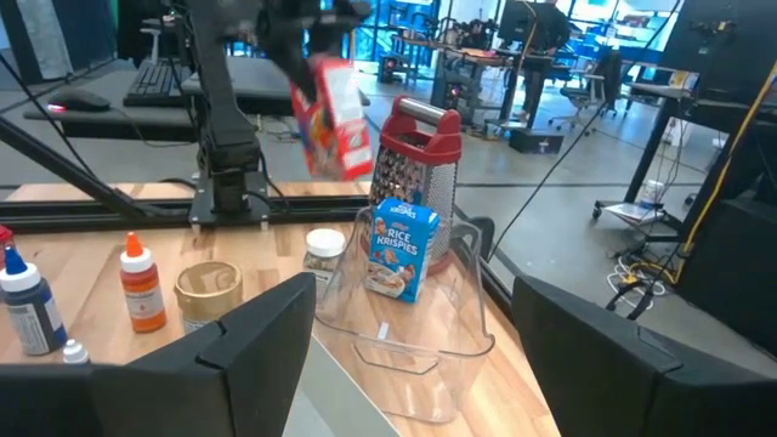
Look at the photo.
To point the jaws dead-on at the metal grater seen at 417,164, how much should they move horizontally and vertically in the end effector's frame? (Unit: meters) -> Right: 0.031 m and down: 0.061 m.
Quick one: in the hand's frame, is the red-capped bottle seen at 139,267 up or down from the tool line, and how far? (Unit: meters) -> Down: 0.131 m.
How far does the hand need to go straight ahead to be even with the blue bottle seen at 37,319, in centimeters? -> 22.5 cm.
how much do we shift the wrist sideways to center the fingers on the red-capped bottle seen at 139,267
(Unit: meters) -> Left: 0.267 m.
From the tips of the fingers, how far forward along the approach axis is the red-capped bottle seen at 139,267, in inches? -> 10.5 in.
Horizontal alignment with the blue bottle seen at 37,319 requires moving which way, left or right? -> Left.
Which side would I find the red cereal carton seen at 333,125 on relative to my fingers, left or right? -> Left.
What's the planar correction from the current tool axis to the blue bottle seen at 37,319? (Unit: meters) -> Left: 0.350 m and down: 0.167 m.
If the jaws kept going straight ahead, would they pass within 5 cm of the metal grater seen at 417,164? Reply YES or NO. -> NO.
